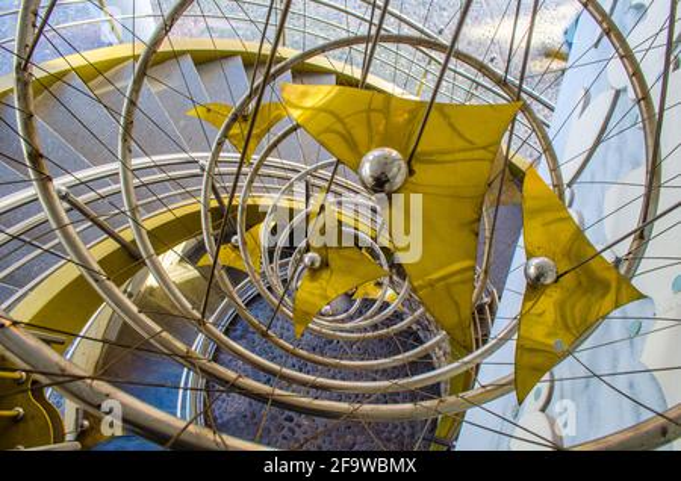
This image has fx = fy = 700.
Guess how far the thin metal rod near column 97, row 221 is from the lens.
2.77 m.
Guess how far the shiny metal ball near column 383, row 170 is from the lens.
1.40 m.
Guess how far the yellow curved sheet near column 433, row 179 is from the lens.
1.47 m.
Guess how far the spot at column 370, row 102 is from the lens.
1.47 m.
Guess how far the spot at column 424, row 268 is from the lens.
1.51 m.
